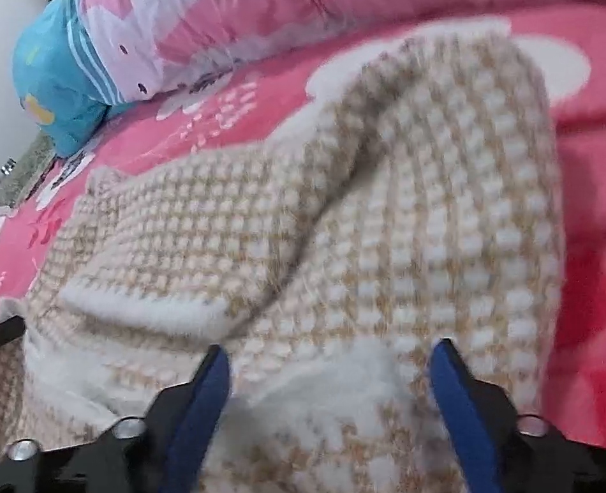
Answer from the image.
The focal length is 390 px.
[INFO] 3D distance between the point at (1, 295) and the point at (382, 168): 26.1 inches
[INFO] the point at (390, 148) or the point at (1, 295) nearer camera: The point at (390, 148)
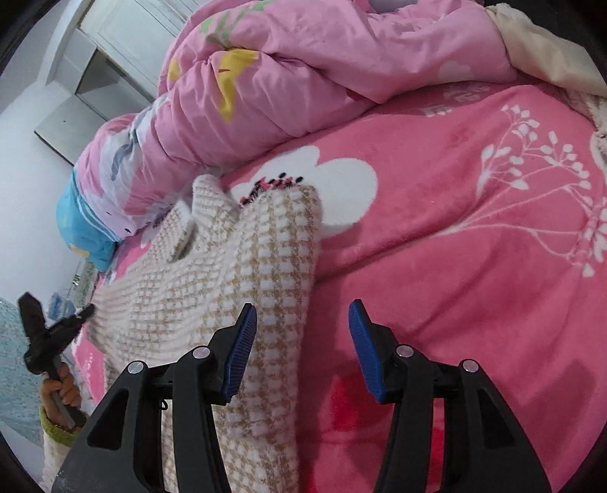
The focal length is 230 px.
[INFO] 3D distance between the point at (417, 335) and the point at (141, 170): 17.8 inches
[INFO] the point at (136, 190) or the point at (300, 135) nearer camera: The point at (300, 135)
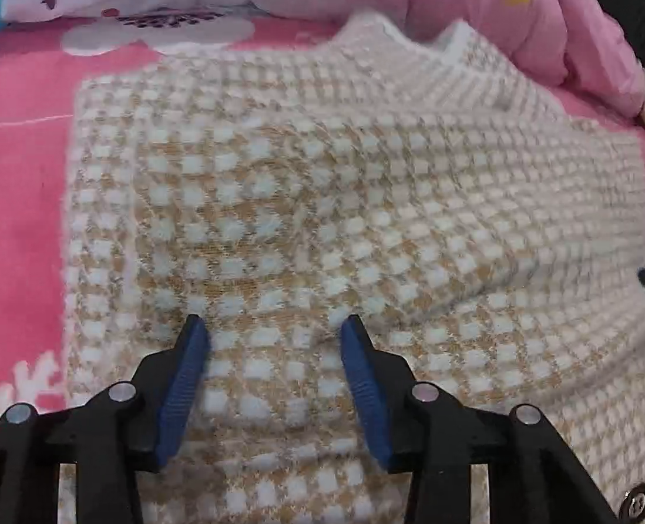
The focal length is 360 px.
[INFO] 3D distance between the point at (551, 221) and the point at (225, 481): 7.2 inches
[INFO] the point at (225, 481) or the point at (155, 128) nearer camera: The point at (225, 481)
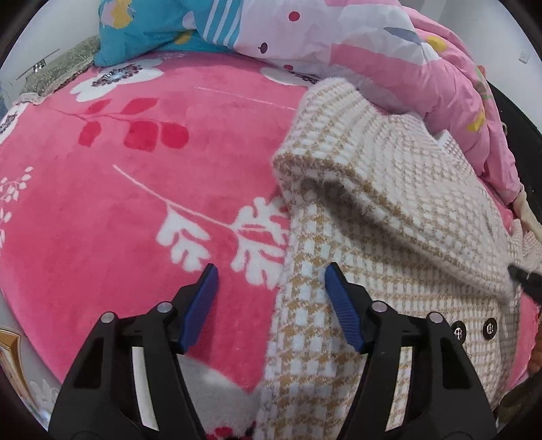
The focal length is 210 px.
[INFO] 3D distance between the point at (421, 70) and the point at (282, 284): 16.6 inches
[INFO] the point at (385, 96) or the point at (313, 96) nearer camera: The point at (313, 96)
